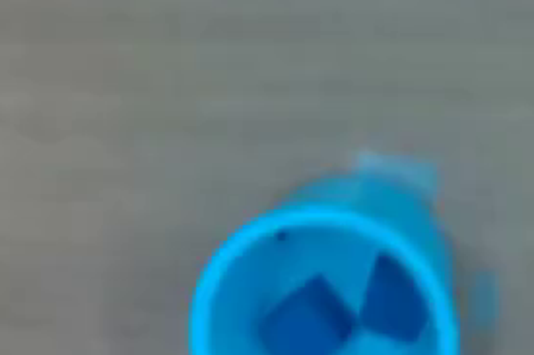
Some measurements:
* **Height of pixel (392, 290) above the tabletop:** 16 mm
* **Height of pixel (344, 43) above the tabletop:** 0 mm
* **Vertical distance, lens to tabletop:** 464 mm
